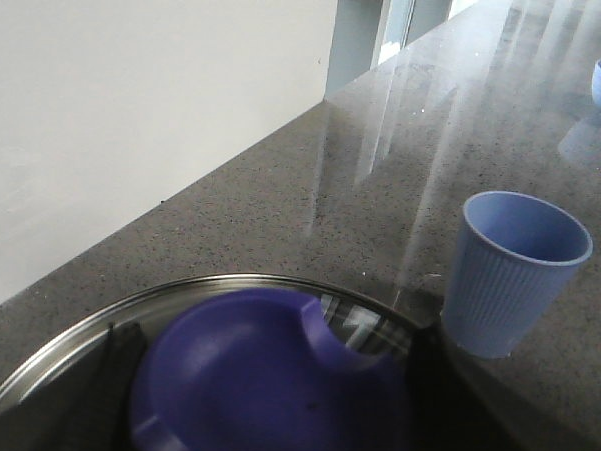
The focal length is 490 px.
Q: What is the position of the pale blue cup expressed in the camera frame? Axes: x right, y down, z forward. Answer in mm.
A: [153, 33, 322]
Q: Compute the offset of the blue lid knob from the fingertips (where they meet when closed) in the camera frame, x right, y down, z forward, in mm.
A: [-3, 7, -1]
